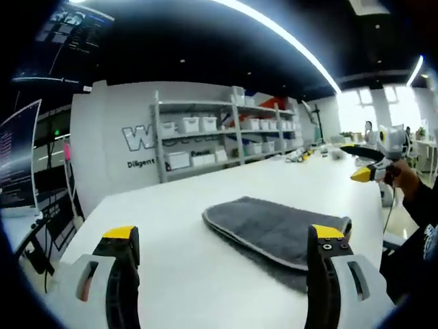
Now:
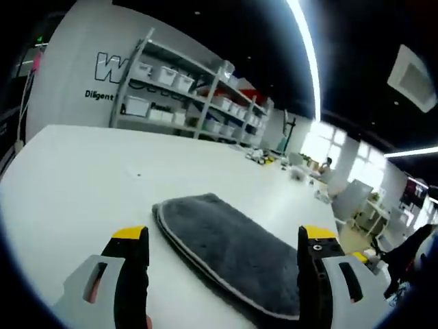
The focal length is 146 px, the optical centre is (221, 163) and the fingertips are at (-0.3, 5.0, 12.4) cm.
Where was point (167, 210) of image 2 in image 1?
[210, 212]
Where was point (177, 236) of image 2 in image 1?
[217, 224]
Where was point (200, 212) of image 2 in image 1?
[234, 208]
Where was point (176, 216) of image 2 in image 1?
[217, 213]
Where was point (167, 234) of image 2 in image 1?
[210, 224]
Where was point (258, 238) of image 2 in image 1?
[282, 214]
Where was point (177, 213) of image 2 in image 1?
[217, 212]
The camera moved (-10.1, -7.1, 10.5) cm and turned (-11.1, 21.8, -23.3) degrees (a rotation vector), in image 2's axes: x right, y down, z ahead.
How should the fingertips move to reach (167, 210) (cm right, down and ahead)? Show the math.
In image 1: (210, 212)
Lens distortion: small
With the camera's turn undone = (210, 212) rotated by (11.1, -21.8, 23.3) degrees = (137, 166)
Parallax in y = 166 - 210 = -44 px
Pixels from centre = 166 - 163 = 3 px
Depth = (focal length * move down - pixels from centre * move ahead) / parallax = (146 * (-7.1) - 3 * 10.5) / (-44) = (-1036.6 - 31.5) / (-44) = -1068.1 / (-44) = 24.3 cm
Right of the camera ≈ -9.9 cm
Down from the camera ≈ 8.5 cm
Offset = (right, down, depth) - fingertips = (-9.9, 8.5, 24.3) - (-0.3, 5.0, 12.4) = (-9.6, 3.5, 11.9) cm
If I closed now, would that point be between the fingertips? no
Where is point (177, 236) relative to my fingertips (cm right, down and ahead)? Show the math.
In image 1: (217, 224)
Lens distortion: too large to triangulate
Estimated depth ≈ 19.7 cm
Right of the camera ≈ -6.8 cm
Down from the camera ≈ 11.2 cm
Offset = (right, down, depth) - fingertips = (-6.8, 11.2, 19.7) - (-0.3, 5.0, 12.4) = (-6.5, 6.2, 7.3) cm
If I closed now, would that point be between the fingertips? no
